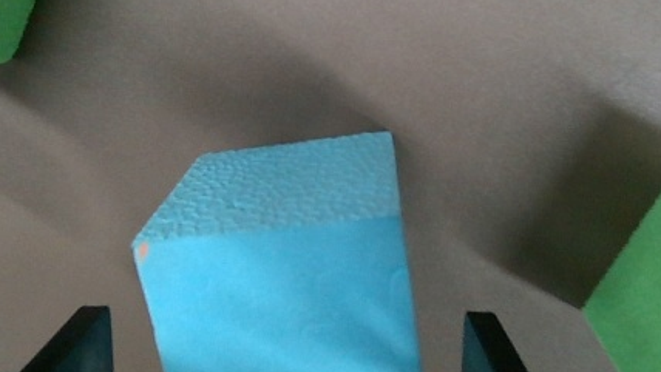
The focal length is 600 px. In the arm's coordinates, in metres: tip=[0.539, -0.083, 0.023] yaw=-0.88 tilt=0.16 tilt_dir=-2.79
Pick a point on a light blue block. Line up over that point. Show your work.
Light blue block: pixel (284, 309)
Going straight down, the gripper lands at: (288, 340)
Error right in the picture ≈ 0.003 m
Error up in the picture ≈ 0.027 m
Picture right, in the arm's axes = (cos(yaw), sin(yaw)) = (cos(-0.88), sin(-0.88)) = (0.637, -0.771)
Picture up, in the arm's axes = (-sin(yaw), cos(yaw)) = (0.771, 0.637)
Move = error right · picture right + error up · picture up = 0.003 · (0.637, -0.771) + 0.027 · (0.771, 0.637) = (0.023, 0.015) m
Goal = tip + move = (0.539, -0.083) + (0.023, 0.015) = (0.562, -0.068) m
Distance to move = √(0.023² + 0.015²) = 0.027 m
Lined up before the move (within 0.02 m)? 0.027 ≥ 0.02, so no
